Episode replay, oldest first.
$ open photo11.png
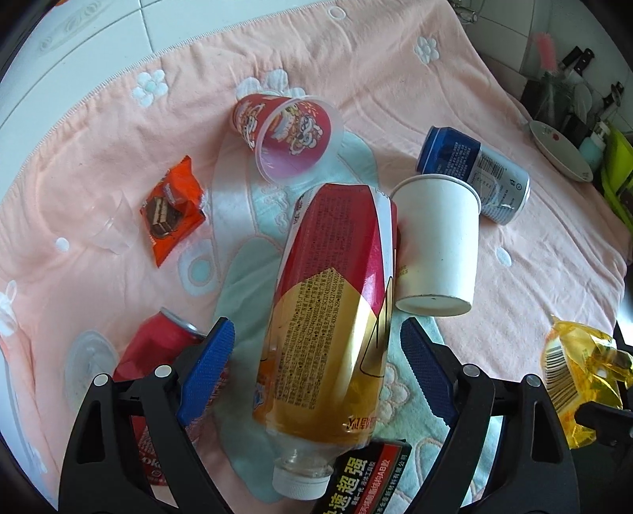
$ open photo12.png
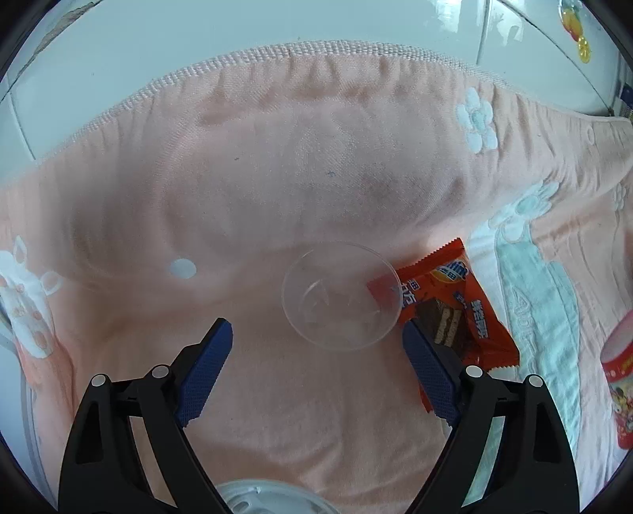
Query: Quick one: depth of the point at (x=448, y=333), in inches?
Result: 5.2 inches
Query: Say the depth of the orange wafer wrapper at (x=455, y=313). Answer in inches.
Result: 5.3 inches
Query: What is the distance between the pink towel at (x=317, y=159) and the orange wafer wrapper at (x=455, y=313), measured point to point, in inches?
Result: 4.8 inches
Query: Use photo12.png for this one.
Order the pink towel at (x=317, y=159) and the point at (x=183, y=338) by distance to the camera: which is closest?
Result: the pink towel at (x=317, y=159)
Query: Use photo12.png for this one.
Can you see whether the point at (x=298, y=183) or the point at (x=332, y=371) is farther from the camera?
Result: the point at (x=332, y=371)
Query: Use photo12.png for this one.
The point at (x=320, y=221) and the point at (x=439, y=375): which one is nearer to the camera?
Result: the point at (x=439, y=375)
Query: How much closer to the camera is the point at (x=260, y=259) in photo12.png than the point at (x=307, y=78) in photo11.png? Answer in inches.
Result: 3.4 inches
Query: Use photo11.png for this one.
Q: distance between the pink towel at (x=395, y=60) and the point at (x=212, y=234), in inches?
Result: 12.8 inches
